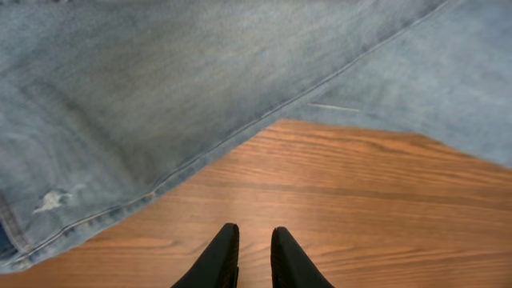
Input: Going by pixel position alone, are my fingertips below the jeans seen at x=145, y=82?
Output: yes
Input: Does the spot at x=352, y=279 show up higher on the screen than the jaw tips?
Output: no
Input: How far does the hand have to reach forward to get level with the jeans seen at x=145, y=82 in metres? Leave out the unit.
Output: 0.196
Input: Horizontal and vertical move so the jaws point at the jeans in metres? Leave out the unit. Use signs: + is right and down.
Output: [-0.114, -0.012]
